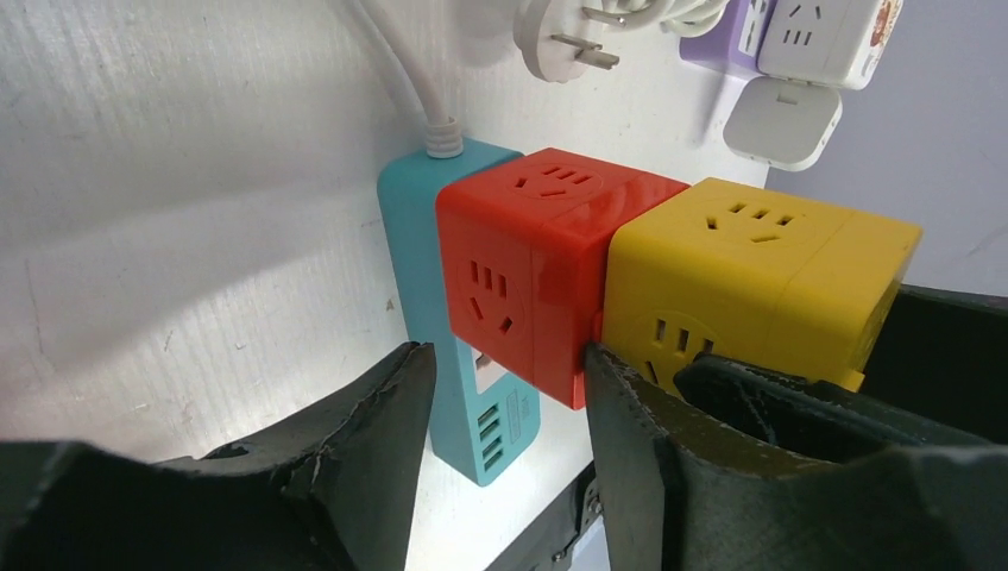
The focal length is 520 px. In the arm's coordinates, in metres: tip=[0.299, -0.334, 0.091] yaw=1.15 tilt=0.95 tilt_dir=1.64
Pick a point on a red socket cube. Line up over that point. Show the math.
Red socket cube: pixel (535, 268)
Going straight down, the gripper lands at: (358, 284)
Offset right in the picture ~ 0.010 m
Offset up in the picture ~ 0.025 m
Picture right, in the arm's axes = (cos(yaw), sin(yaw)) = (cos(1.15), sin(1.15)) = (0.408, 0.913)
Picture up, in the arm's axes = (-sin(yaw), cos(yaw)) = (-0.913, 0.408)
Move = offset right * picture right + offset up * picture up = 0.010 * (0.408, 0.913) + 0.025 * (-0.913, 0.408) = (-0.019, 0.019) m
Goal = tip + move = (0.299, -0.334) + (-0.019, 0.019) = (0.280, -0.315) m
Length of the move = sqrt((-0.019)**2 + 0.019**2) = 0.027 m
Lined up before moving (within 0.02 m)? 0.027 >= 0.02, so no
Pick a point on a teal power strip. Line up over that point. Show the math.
Teal power strip: pixel (416, 226)
Going straight down, the gripper lands at: (358, 284)
Offset right in the picture ~ 0.014 m
Offset up in the picture ~ 0.024 m
Picture right, in the arm's axes = (cos(yaw), sin(yaw)) = (cos(1.15), sin(1.15)) = (0.408, 0.913)
Picture up, in the arm's axes = (-sin(yaw), cos(yaw)) = (-0.913, 0.408)
Move = offset right * picture right + offset up * picture up = 0.014 * (0.408, 0.913) + 0.024 * (-0.913, 0.408) = (-0.016, 0.023) m
Goal = tip + move = (0.299, -0.334) + (-0.016, 0.023) = (0.283, -0.311) m
Length of the move = sqrt((-0.016)**2 + 0.023**2) = 0.028 m
Lined up before moving (within 0.02 m)? 0.028 >= 0.02, so no
